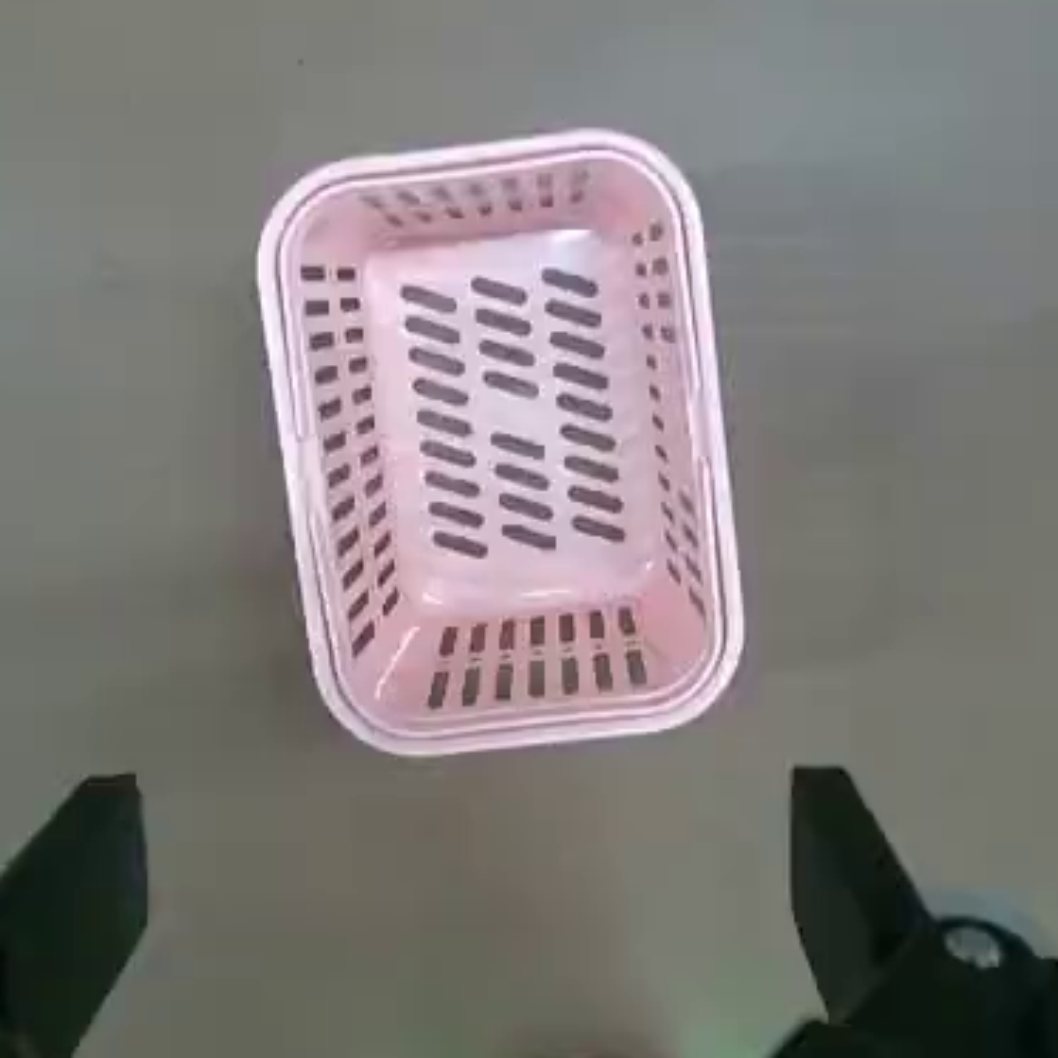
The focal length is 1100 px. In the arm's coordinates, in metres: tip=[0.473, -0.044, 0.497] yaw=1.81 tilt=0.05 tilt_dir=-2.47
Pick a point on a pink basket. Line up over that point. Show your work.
Pink basket: at (503, 733)
Spot straight below the gripper: (543, 427)
Offset right in the picture ≈ -0.016 m
Offset up in the picture ≈ -0.126 m
Picture right, in the arm's axes = (cos(yaw), sin(yaw)) = (cos(1.81), sin(1.81)) = (-0.237, 0.972)
Picture up, in the arm's axes = (-sin(yaw), cos(yaw)) = (-0.972, -0.237)
Move = offset right × picture right + offset up × picture up = -0.016 × (-0.237, 0.972) + (-0.126) × (-0.972, -0.237) = (0.126, 0.014) m
New position = tip + move = (0.473, -0.044) + (0.126, 0.014) = (0.599, -0.030) m
Distance to move = √(0.126² + 0.014²) = 0.127 m
Already lined up (within 0.02 m)? 0.127 ≥ 0.02, so no
